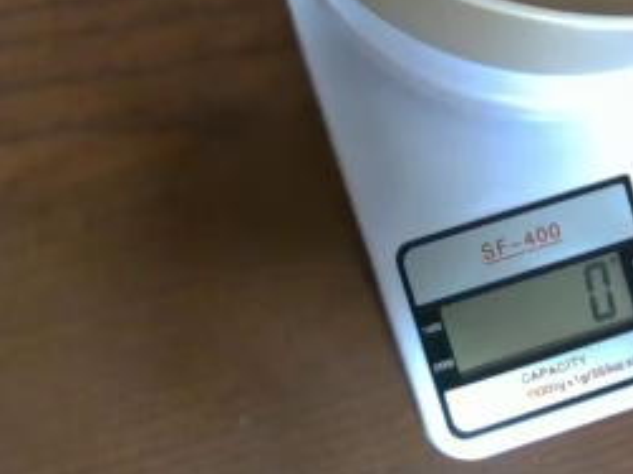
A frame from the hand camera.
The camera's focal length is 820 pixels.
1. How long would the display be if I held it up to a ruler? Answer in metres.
0.051
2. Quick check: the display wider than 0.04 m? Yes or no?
No
